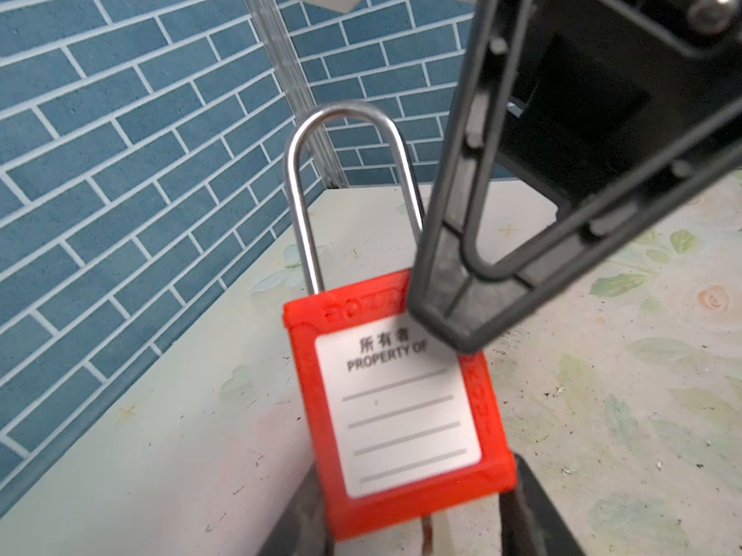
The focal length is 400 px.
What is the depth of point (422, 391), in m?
0.077
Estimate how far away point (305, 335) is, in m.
0.077
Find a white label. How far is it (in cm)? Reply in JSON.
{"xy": [392, 373], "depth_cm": 7.7}
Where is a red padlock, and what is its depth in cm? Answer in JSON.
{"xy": [412, 453], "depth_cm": 7.5}
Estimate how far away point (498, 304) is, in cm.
7.1
